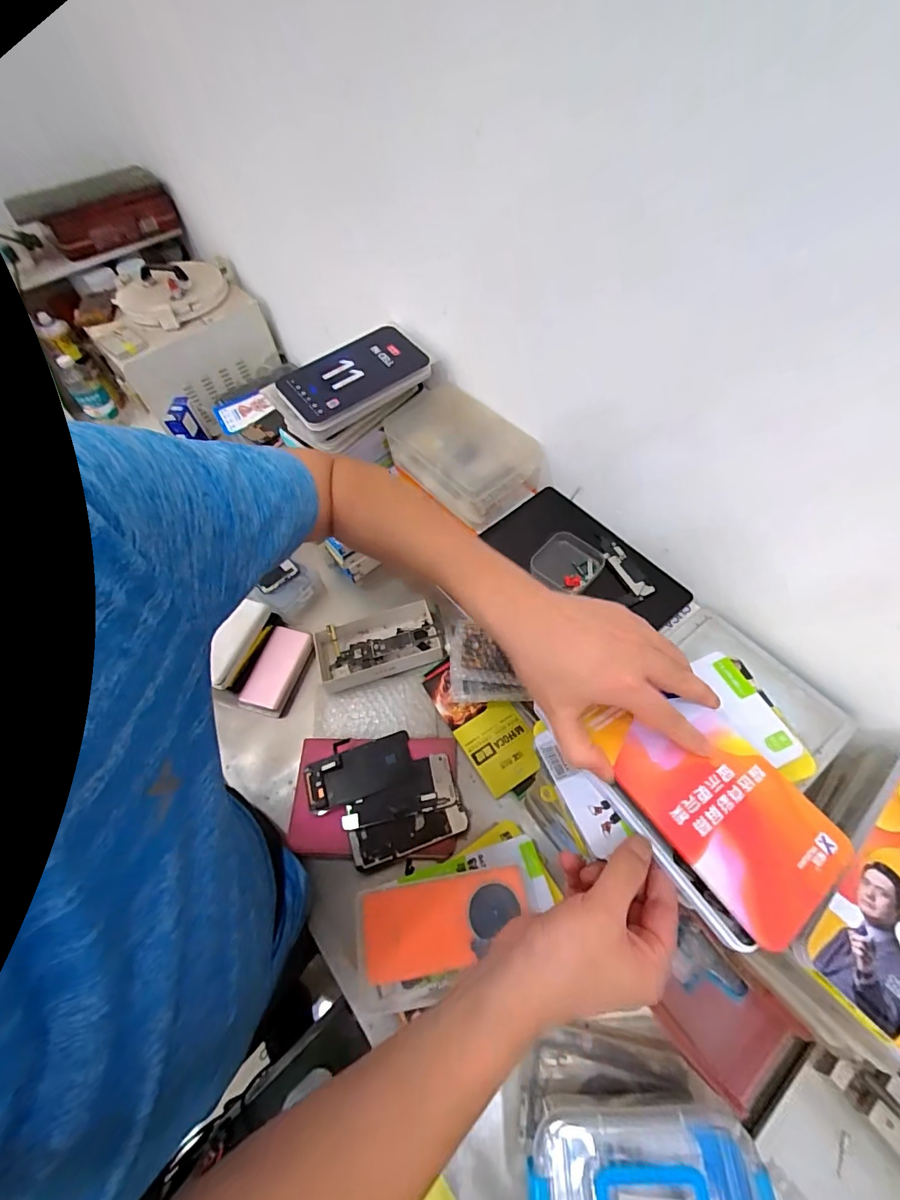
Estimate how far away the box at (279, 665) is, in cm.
72.0
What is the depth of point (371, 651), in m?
0.711
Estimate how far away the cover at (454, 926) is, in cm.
46.8
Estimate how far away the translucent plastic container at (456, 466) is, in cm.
59.2
